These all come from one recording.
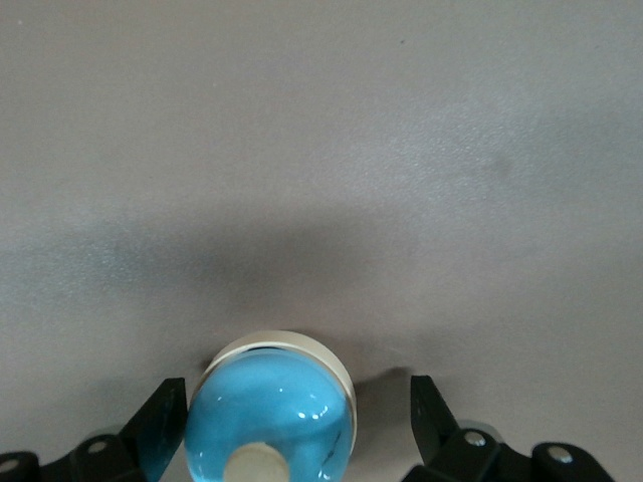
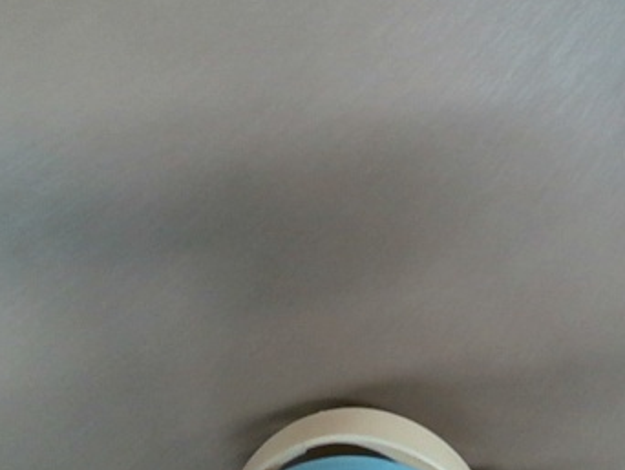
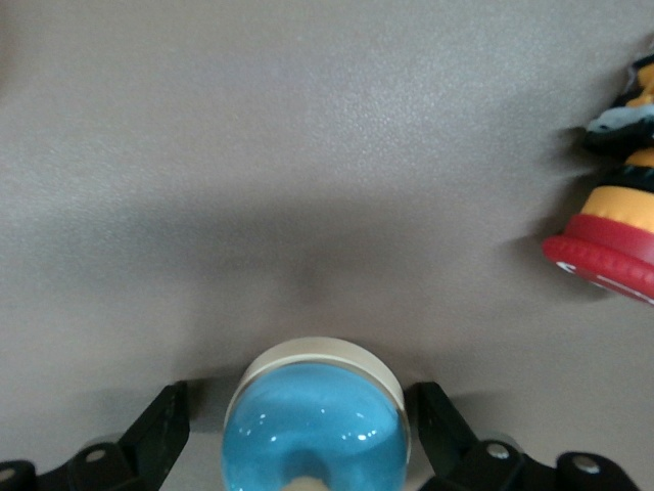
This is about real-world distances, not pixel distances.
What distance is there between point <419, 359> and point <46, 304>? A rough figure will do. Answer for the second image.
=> 85 mm
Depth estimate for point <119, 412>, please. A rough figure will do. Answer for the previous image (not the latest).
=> 169 mm
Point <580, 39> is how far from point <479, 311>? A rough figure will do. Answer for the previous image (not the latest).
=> 62 mm
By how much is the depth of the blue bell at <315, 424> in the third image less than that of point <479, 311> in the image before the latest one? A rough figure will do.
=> 50 mm
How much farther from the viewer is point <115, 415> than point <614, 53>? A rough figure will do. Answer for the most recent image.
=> 33 mm
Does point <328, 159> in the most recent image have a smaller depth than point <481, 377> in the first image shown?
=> Yep
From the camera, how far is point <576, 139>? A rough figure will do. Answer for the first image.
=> 146 mm
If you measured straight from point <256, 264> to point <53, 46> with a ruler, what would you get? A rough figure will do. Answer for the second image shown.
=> 62 mm
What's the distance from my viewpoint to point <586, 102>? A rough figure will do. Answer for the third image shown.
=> 116 mm
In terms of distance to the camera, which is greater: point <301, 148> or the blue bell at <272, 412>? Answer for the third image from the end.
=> Point <301, 148>
